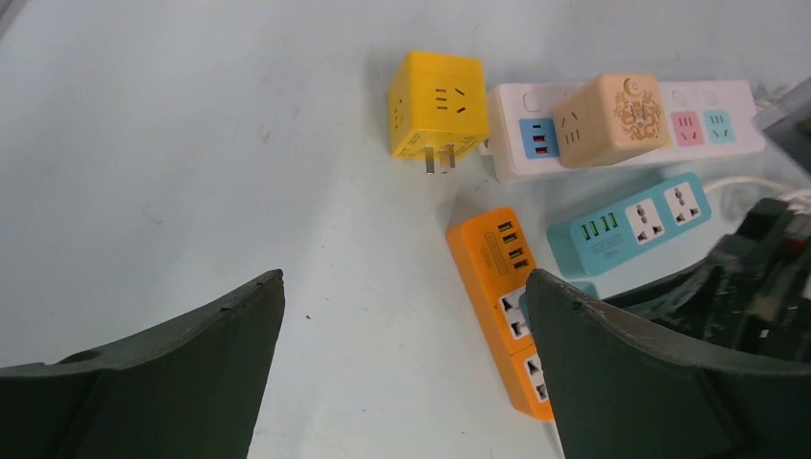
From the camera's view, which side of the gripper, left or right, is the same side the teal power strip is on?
Right

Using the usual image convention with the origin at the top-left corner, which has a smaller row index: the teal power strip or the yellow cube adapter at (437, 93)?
The yellow cube adapter

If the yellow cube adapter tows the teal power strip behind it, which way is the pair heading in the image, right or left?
Left

